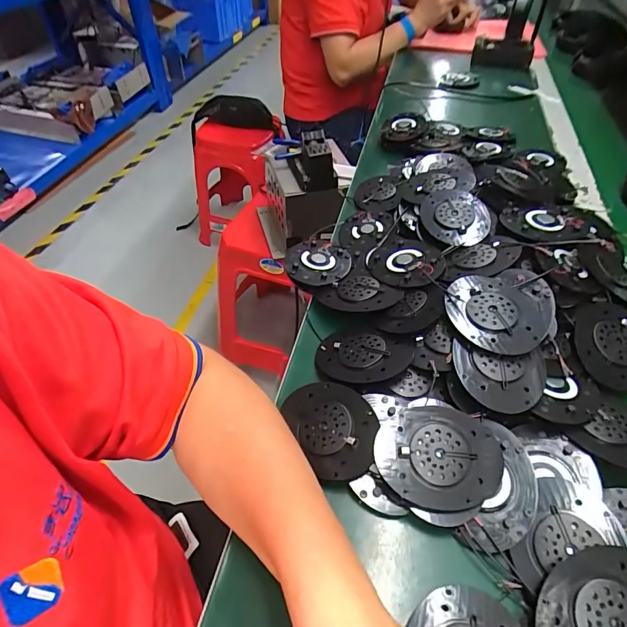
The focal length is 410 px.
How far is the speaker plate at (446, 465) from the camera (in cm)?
29.1
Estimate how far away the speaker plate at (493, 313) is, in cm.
35.0
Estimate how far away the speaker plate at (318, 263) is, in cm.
44.4
